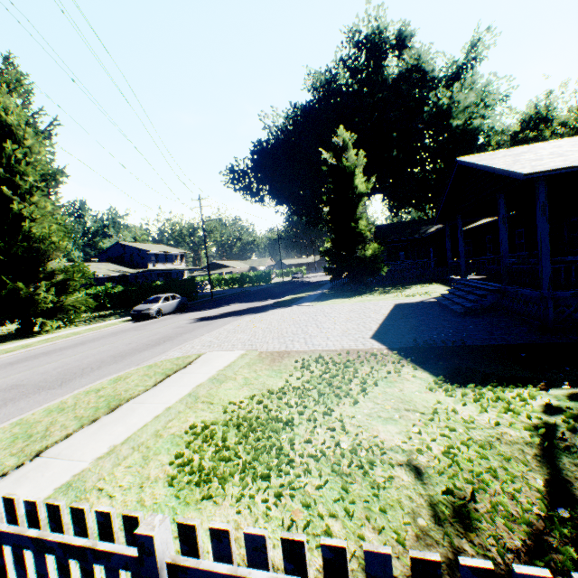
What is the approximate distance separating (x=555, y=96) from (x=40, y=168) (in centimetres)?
5921

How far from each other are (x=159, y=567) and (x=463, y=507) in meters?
3.59

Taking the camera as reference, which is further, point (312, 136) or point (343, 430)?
point (312, 136)

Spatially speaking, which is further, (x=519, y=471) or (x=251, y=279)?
(x=251, y=279)

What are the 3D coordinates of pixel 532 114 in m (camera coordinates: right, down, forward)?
(35.61, -25.57, 42.28)

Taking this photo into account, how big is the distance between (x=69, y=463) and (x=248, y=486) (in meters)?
2.76

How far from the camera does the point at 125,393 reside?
6.76 metres

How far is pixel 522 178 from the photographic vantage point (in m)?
8.09

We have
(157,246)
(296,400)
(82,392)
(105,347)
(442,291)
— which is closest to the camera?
(296,400)

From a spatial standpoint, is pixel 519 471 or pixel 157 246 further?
pixel 157 246

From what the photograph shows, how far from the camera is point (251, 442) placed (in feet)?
14.3

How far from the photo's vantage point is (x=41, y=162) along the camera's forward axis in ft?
64.1

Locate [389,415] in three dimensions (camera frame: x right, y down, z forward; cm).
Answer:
(171, 215, 489)

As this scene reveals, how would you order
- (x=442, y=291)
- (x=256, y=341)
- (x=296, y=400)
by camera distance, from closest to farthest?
(x=296, y=400) → (x=256, y=341) → (x=442, y=291)

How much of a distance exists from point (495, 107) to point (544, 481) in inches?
1824

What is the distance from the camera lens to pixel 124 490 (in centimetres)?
369

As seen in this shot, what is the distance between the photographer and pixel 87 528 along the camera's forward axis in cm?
173

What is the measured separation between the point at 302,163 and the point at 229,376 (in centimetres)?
4396

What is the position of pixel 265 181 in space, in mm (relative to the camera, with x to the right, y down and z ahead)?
(-4017, -18666, 50406)

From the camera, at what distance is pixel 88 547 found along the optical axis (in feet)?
5.51

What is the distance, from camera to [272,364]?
804cm

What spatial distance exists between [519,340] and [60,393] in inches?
484

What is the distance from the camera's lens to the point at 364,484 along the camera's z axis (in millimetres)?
3748
